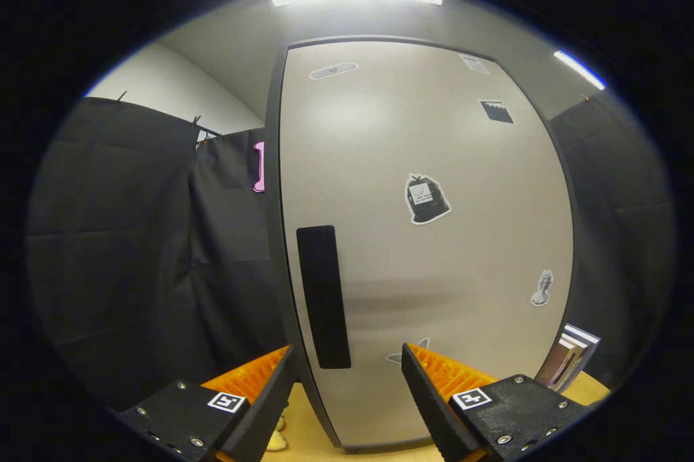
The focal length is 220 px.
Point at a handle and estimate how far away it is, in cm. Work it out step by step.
Position in the image: (317, 245)
Endpoints: (305, 300), (341, 295)
Apparent size = √((341 − 305)² + (300 − 295)²) = 36 px
Actual size ≈ 3.3 cm
Distance from the camera = focal length × actual size ÷ apparent size = 220 × 3.3 ÷ 36 = 20.2 cm
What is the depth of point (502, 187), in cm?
18.2
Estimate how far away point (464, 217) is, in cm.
18.9
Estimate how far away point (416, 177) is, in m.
0.187
